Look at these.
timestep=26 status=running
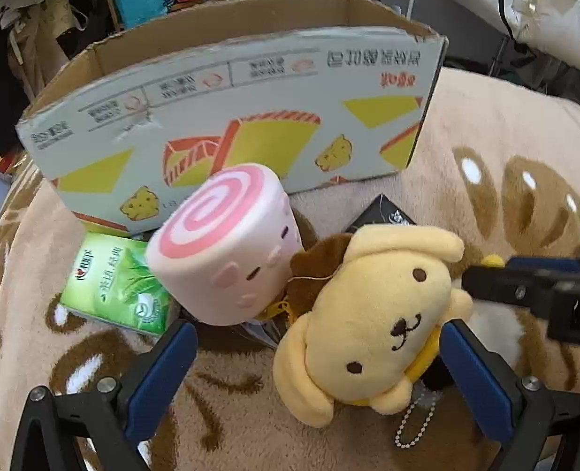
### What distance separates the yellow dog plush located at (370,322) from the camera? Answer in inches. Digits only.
4.2

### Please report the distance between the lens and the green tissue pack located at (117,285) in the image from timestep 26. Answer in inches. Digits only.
5.4

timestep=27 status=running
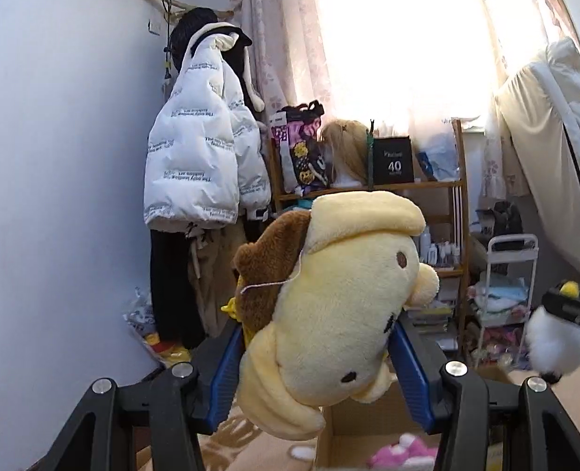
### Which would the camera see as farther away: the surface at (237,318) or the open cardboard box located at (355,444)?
open cardboard box located at (355,444)

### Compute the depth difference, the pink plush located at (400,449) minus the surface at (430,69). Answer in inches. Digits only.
-26.7

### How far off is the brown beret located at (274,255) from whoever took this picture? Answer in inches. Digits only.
4.0

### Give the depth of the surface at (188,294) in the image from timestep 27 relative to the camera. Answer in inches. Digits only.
38.9

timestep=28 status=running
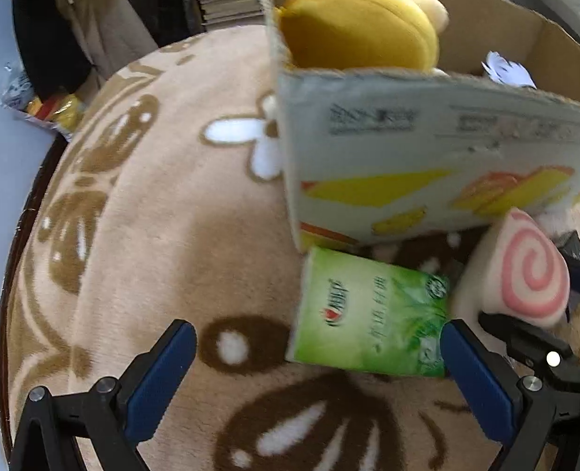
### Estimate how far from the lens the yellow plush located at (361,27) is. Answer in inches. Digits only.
3.4

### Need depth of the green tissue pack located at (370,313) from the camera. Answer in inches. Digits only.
4.6

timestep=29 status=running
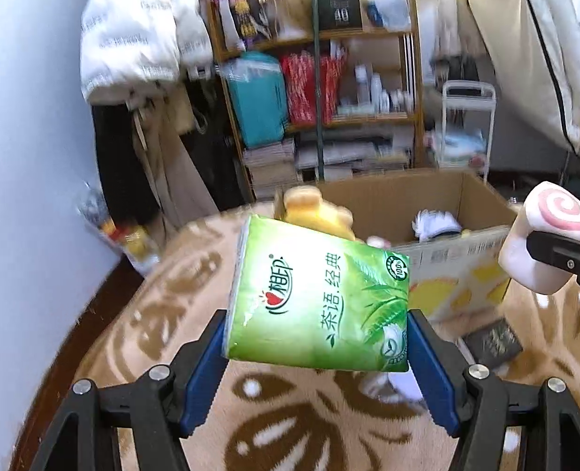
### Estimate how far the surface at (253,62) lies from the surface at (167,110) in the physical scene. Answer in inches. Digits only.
13.5

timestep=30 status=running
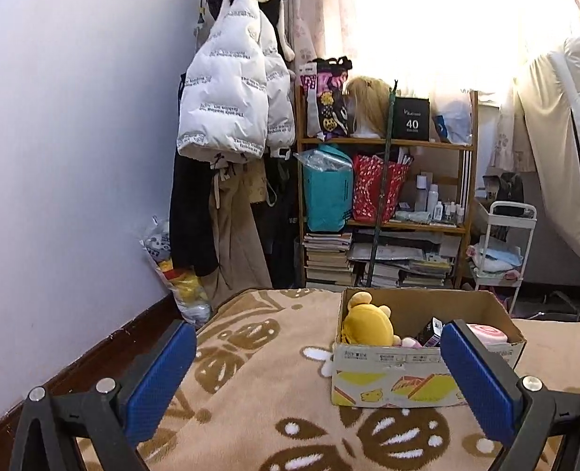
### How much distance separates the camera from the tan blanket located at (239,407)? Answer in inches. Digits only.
13.2

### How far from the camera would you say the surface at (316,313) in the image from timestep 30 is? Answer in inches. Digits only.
21.5

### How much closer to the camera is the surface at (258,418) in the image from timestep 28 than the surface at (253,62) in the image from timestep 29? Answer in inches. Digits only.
27.6

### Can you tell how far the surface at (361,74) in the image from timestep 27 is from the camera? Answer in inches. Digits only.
40.7

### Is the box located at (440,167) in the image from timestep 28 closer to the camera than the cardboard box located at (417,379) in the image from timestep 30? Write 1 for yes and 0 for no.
1

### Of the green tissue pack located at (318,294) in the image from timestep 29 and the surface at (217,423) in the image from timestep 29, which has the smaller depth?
green tissue pack located at (318,294) in the image from timestep 29

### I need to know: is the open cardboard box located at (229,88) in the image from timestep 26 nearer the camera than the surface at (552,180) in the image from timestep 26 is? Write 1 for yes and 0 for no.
1

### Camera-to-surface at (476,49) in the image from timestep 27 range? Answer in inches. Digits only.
32.8

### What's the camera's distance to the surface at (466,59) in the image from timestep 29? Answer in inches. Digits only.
24.7

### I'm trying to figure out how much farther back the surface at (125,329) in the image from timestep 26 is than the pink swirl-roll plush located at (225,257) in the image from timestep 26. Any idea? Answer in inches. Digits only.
1.6

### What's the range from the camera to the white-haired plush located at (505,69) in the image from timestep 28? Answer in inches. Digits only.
5.8

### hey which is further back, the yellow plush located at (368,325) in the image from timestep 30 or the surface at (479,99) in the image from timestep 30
surface at (479,99) in the image from timestep 30

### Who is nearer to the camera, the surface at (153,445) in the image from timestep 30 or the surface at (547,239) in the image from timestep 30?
surface at (153,445) in the image from timestep 30

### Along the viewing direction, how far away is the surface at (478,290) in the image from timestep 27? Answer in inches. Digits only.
32.8

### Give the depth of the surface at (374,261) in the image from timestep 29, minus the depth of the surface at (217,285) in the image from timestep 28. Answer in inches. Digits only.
-1.8

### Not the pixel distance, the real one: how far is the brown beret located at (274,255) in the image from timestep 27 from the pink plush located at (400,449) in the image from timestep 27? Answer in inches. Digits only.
12.5

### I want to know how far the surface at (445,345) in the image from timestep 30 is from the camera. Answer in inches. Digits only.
3.8

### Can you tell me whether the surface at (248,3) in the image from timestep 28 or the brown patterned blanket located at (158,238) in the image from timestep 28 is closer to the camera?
brown patterned blanket located at (158,238) in the image from timestep 28

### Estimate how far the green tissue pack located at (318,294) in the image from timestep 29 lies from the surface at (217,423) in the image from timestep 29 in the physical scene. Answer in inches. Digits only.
8.5

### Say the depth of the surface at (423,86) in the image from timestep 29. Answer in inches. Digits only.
34.3

